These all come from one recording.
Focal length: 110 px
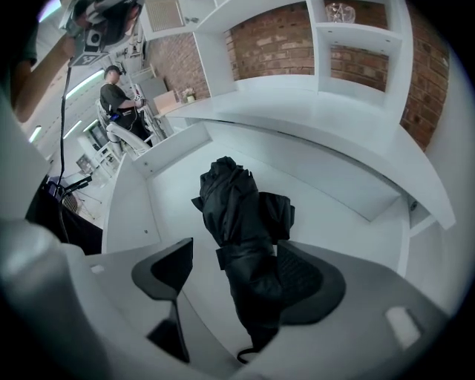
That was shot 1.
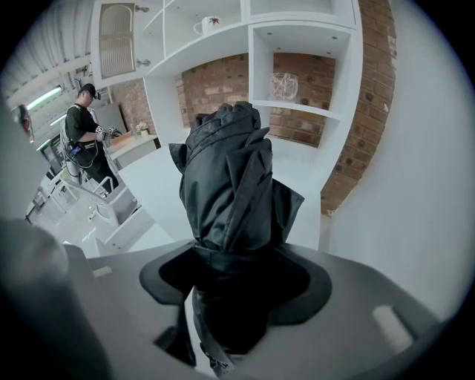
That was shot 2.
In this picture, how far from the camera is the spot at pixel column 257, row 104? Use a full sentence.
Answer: The camera depth at the spot at pixel column 257, row 104 is 33.5 cm.
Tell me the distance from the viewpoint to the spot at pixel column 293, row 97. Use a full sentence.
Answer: The depth of the spot at pixel column 293, row 97 is 31.2 cm.
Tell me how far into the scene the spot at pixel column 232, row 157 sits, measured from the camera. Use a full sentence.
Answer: The z-distance from the camera to the spot at pixel column 232, row 157 is 8.1 cm.
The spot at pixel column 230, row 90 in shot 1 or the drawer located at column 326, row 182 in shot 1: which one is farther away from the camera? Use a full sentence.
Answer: Measured from the camera, the farther of the spot at pixel column 230, row 90 in shot 1 and the drawer located at column 326, row 182 in shot 1 is the spot at pixel column 230, row 90 in shot 1.
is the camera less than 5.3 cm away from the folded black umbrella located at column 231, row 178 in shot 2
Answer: No
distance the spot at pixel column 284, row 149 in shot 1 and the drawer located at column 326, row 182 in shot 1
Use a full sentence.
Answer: The Euclidean distance from the spot at pixel column 284, row 149 in shot 1 to the drawer located at column 326, row 182 in shot 1 measures 11.7 cm.
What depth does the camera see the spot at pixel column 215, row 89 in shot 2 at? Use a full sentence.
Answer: By my estimate, the spot at pixel column 215, row 89 in shot 2 is 63.0 cm from the camera.
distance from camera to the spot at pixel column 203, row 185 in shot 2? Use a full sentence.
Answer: The camera is separated from the spot at pixel column 203, row 185 in shot 2 by 8.8 cm.
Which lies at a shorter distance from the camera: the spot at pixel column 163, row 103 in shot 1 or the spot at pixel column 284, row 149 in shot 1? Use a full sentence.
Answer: When the spot at pixel column 163, row 103 in shot 1 and the spot at pixel column 284, row 149 in shot 1 are compared by distance to the camera, the closer is the spot at pixel column 284, row 149 in shot 1.
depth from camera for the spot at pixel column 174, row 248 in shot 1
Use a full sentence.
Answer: The spot at pixel column 174, row 248 in shot 1 has a depth from the camera of 6.4 cm.
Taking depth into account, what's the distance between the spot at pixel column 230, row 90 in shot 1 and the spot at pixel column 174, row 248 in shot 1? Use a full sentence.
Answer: The distance of the spot at pixel column 230, row 90 in shot 1 from the spot at pixel column 174, row 248 in shot 1 is about 104.6 cm.
